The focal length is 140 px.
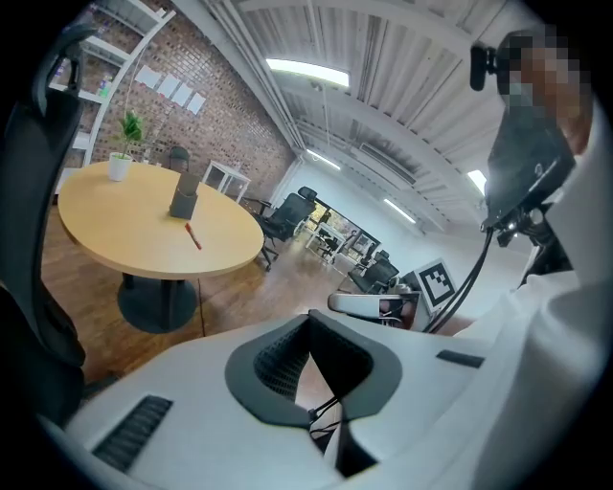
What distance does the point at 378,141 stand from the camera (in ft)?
7.989

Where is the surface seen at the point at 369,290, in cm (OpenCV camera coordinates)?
(94.7, 73.9, 206.5)

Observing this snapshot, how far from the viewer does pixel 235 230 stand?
63.4 cm

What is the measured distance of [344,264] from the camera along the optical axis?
4.283m

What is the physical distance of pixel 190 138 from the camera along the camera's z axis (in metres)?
1.653

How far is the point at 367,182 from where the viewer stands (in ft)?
13.981

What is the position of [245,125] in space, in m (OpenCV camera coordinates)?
(-1.332, -2.519, 2.470)

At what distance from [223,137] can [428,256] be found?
235.87 inches

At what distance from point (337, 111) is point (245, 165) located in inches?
99.22

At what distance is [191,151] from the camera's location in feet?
6.003

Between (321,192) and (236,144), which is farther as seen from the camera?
(321,192)

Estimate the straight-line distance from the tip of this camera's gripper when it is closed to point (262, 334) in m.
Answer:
0.051

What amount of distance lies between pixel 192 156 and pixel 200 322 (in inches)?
105.81

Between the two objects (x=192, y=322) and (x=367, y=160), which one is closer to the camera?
(x=192, y=322)

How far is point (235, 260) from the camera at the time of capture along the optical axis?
448 millimetres

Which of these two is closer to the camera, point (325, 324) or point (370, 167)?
point (325, 324)

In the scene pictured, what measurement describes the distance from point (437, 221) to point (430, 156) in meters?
2.323

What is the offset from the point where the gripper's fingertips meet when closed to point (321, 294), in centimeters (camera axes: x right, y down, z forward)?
(19.9, 73.2, 199.8)

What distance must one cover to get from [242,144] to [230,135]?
46.9 centimetres

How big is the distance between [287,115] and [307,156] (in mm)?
1882

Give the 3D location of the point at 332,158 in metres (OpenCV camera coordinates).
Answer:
(0.794, -2.661, 4.150)

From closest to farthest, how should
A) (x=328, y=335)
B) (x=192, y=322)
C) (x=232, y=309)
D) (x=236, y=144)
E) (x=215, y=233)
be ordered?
(x=328, y=335) < (x=215, y=233) < (x=192, y=322) < (x=232, y=309) < (x=236, y=144)

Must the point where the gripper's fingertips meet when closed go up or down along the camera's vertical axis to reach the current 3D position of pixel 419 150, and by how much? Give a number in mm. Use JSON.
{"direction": "up", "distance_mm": 1548}

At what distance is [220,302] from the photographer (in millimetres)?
1016

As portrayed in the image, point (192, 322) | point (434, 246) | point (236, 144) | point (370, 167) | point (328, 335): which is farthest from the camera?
point (434, 246)

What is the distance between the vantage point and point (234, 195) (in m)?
3.659

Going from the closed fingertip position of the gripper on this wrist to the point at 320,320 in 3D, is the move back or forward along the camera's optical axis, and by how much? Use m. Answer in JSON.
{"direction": "back", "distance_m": 0.022}
